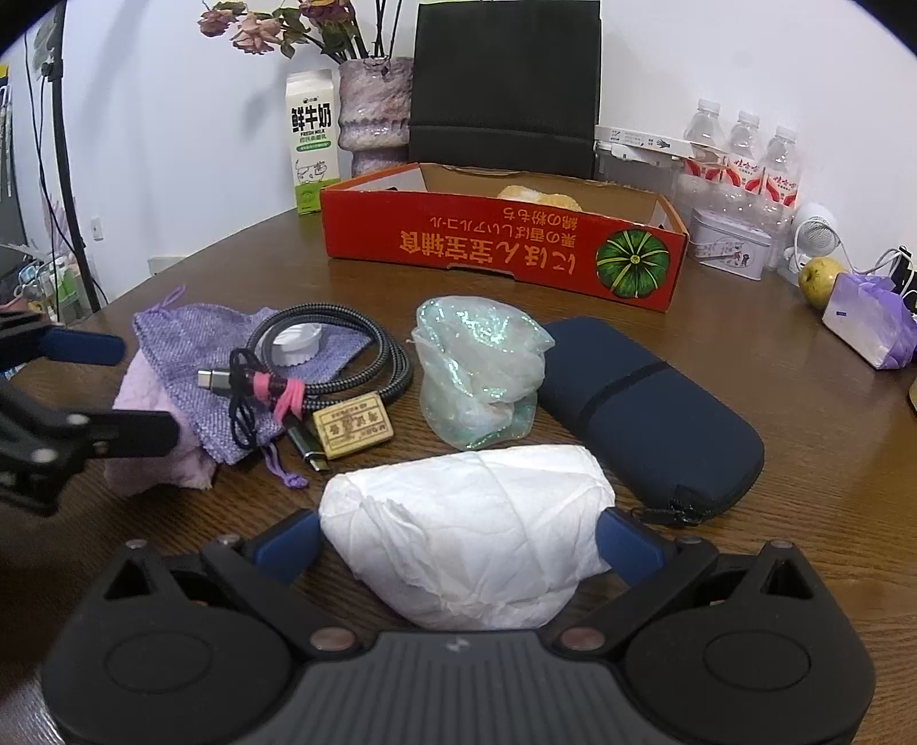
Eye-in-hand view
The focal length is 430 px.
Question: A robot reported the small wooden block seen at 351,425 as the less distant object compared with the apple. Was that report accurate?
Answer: Yes.

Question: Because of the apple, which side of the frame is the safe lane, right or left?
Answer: Left.

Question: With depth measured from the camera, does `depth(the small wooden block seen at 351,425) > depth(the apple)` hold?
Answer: No.

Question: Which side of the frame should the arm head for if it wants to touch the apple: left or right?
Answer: Right.

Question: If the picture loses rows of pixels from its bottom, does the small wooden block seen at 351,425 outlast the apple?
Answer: No.

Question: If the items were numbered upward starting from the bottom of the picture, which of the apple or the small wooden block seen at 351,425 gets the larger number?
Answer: The apple.

